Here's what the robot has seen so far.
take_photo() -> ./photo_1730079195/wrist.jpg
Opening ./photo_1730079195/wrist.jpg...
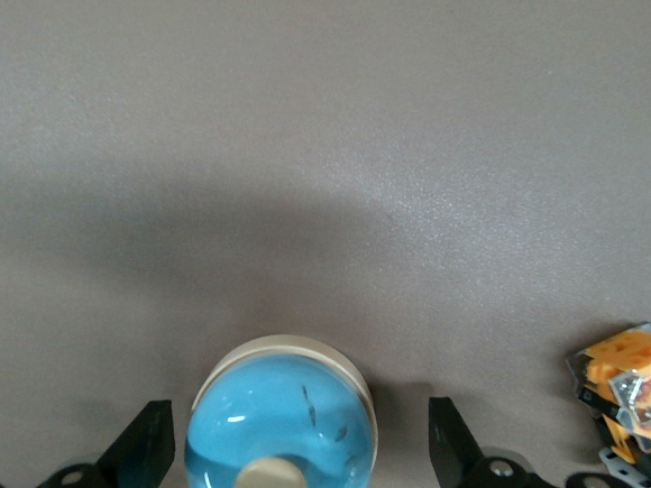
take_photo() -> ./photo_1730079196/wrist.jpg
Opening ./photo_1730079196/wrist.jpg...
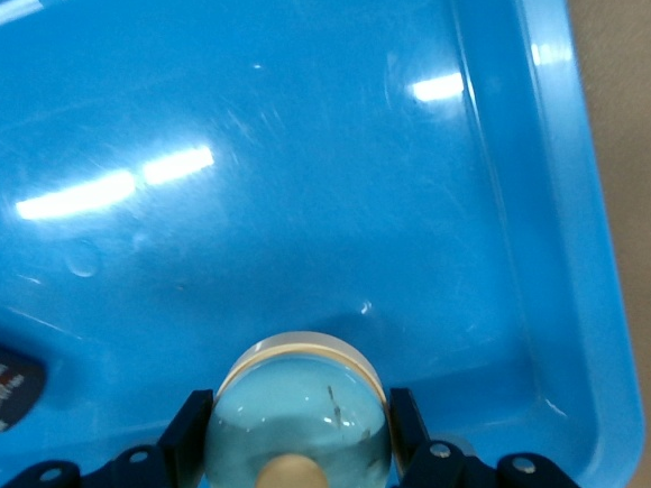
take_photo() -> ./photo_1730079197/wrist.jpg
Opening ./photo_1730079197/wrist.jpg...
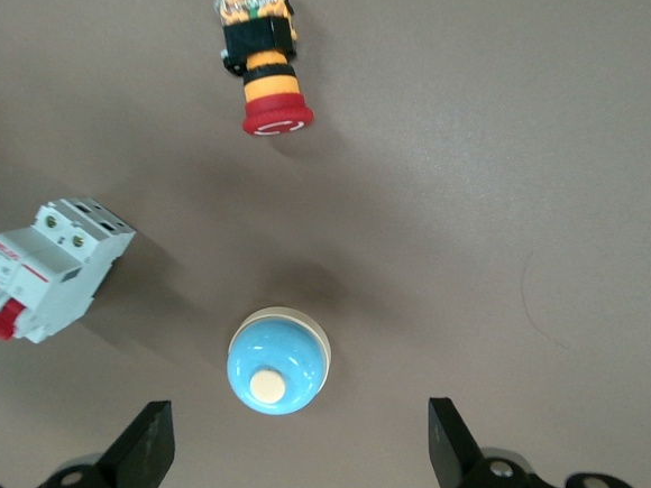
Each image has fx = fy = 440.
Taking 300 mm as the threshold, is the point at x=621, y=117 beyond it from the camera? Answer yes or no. No
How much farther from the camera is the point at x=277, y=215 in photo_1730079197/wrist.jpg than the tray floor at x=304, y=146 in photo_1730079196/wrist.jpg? 96 mm
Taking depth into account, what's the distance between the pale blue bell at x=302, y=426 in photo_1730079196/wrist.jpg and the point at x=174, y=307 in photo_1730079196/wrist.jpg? Approximately 93 mm
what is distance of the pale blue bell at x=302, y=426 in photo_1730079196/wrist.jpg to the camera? Approximately 117 mm
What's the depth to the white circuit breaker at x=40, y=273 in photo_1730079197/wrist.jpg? Approximately 215 mm
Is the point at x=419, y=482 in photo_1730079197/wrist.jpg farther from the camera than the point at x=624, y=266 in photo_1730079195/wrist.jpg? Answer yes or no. Yes
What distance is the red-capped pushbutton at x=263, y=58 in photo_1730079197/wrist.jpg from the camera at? Approximately 219 mm
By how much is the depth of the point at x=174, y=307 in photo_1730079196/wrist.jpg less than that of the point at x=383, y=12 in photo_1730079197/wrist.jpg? 48 mm
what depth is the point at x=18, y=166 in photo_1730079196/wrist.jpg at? Approximately 184 mm
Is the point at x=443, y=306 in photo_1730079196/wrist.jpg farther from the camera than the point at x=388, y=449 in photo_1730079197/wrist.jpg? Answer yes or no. No
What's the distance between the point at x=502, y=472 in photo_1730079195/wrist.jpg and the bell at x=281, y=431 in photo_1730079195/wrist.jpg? Approximately 57 mm
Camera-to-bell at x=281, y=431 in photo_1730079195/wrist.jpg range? Approximately 118 mm
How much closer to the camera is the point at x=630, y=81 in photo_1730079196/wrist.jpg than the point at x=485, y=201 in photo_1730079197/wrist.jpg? 99 mm
